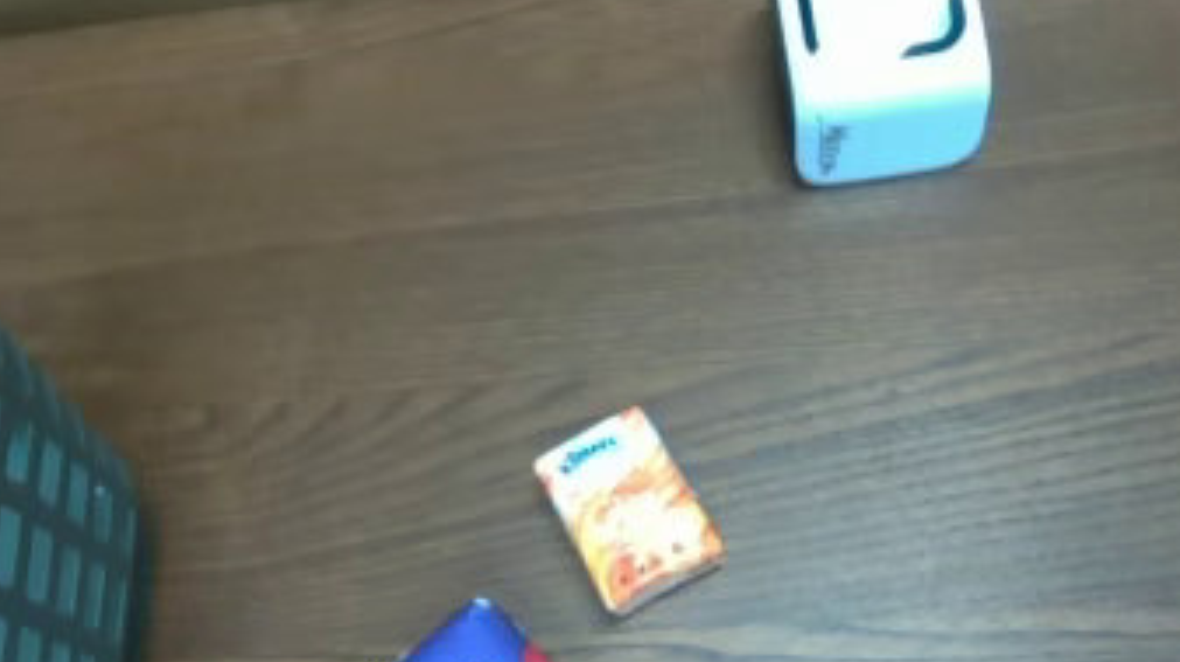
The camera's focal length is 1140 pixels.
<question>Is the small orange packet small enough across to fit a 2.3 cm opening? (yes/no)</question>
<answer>no</answer>
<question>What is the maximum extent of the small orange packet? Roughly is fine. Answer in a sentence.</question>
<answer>Measured along its longest side, the small orange packet is about 8 cm.</answer>
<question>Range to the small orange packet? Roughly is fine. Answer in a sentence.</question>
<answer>Relative to the camera, the small orange packet sits at a depth of 47 cm.</answer>
